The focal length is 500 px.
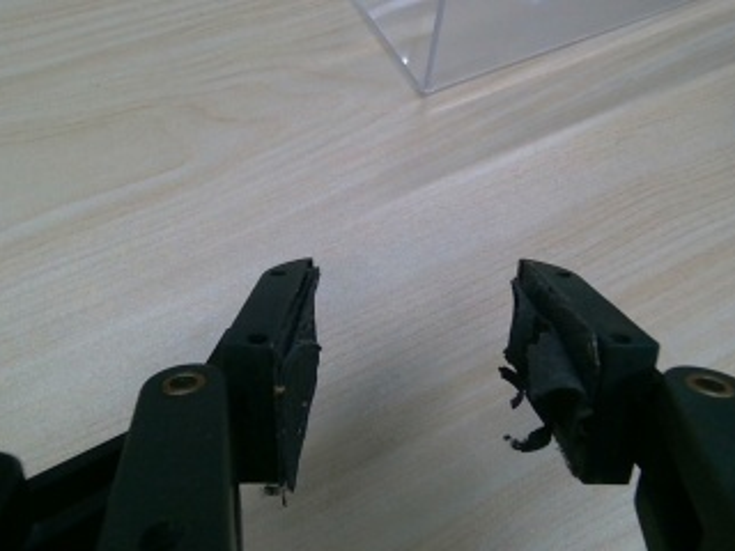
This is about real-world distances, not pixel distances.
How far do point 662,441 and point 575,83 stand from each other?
0.163 m

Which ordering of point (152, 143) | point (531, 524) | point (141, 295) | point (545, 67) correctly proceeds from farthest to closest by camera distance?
point (545, 67) → point (152, 143) → point (141, 295) → point (531, 524)

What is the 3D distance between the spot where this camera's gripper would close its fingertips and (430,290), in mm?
40

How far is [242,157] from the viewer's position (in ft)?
0.556

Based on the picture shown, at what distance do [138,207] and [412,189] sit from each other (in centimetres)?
8.9

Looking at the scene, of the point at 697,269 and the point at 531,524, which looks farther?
the point at 697,269

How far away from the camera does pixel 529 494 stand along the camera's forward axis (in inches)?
5.03

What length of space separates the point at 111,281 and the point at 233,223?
40 millimetres

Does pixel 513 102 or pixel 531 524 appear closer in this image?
pixel 531 524

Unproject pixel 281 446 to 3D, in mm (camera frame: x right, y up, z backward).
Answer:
(-13, -27, -77)

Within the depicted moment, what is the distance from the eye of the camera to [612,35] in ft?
0.672

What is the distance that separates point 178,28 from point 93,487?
18.3cm

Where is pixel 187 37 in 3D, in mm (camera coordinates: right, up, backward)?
(-70, 92, -192)

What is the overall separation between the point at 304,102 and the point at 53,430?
0.426ft

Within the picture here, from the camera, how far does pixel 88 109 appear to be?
17.5 centimetres

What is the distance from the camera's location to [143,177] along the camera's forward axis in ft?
0.539

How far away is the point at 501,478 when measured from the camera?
0.129 metres

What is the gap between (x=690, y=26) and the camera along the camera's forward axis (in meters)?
0.210

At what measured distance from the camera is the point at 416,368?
14.1 centimetres

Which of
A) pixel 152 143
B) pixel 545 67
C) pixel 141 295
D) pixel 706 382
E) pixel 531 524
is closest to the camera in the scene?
pixel 706 382

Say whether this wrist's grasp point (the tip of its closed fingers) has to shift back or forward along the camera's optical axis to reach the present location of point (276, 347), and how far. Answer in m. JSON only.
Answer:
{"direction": "back", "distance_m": 0.036}

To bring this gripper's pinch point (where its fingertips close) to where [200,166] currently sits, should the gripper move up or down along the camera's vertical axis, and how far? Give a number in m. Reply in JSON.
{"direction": "up", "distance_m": 0.043}

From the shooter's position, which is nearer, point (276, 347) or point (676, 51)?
point (276, 347)

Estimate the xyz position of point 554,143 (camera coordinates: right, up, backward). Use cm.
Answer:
(6.8, 4.8, -17.9)

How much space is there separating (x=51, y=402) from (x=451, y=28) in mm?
169

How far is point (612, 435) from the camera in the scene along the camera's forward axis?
0.249ft

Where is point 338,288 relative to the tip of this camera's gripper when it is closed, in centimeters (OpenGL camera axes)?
(-2.0, 0.3, -3.8)
